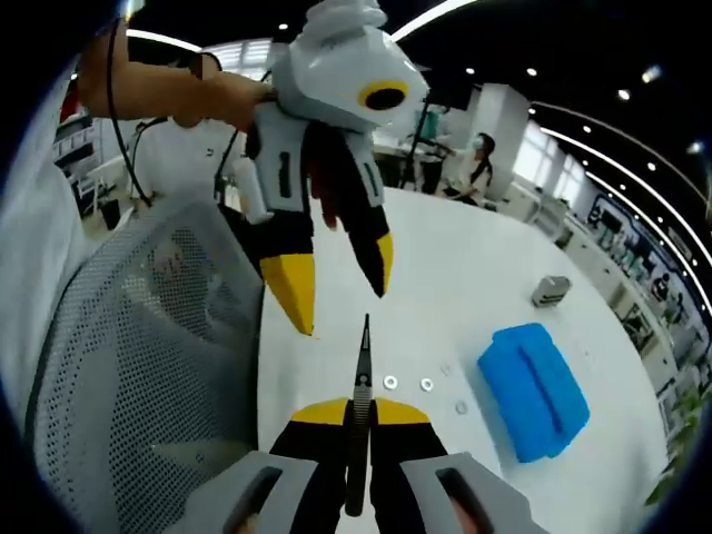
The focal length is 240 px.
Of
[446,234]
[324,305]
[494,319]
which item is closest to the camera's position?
[324,305]

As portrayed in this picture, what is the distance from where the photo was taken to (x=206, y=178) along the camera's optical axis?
69.6 centimetres

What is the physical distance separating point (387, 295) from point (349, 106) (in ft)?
0.842

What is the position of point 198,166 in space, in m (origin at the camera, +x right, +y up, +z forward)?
(-0.590, 0.439, 0.639)

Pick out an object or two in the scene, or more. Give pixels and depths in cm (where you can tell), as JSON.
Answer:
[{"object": "washers", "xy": [392, 381], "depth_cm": 22.9}, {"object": "tweezers", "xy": [363, 367]}]

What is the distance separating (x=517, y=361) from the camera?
0.889 feet

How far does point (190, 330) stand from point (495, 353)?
0.318 meters

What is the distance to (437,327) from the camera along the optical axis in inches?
11.73

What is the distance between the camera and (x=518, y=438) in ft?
0.567

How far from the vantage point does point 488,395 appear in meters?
0.228

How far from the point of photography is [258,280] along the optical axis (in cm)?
29.4

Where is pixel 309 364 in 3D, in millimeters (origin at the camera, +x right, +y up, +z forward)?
(-49, -80, 225)

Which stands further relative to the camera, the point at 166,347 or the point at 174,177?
the point at 174,177

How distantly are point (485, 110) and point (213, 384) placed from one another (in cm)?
474.5

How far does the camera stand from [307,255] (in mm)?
115

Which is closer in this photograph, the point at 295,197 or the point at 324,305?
the point at 295,197

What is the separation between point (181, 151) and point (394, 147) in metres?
1.774

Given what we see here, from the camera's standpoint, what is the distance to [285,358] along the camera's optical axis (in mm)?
224
